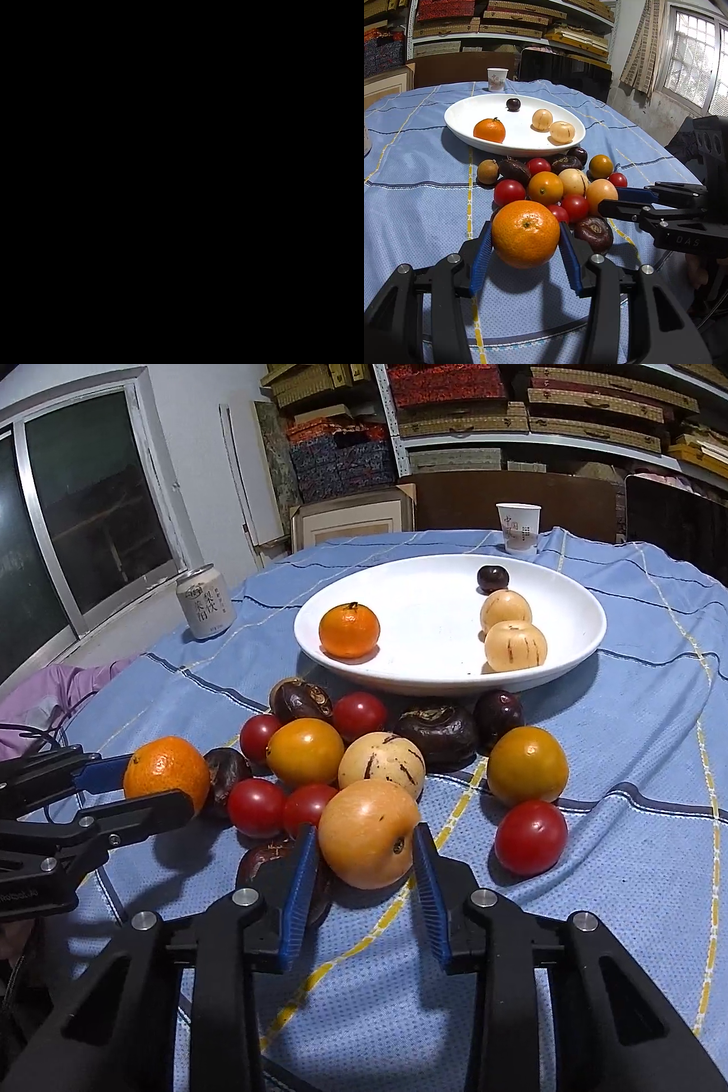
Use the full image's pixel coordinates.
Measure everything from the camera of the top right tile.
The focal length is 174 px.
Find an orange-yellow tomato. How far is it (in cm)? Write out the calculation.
Pixel: (545, 188)
Opposite edges: (530, 181), (562, 195)
Apparent size = √((562 - 530)² + (195 - 181)²) = 35 px
Real size ≈ 3.6 cm
Distance from the camera = focal length × real size / apparent size = 174 × 3.6 / 35 = 17.9 cm
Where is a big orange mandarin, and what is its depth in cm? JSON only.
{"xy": [525, 234], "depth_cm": 9.7}
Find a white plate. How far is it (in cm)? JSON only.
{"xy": [471, 109], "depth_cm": 32.9}
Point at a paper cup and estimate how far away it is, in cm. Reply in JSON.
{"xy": [497, 79], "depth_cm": 50.5}
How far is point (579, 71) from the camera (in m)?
1.307
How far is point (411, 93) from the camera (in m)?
0.505
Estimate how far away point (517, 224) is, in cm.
10.0
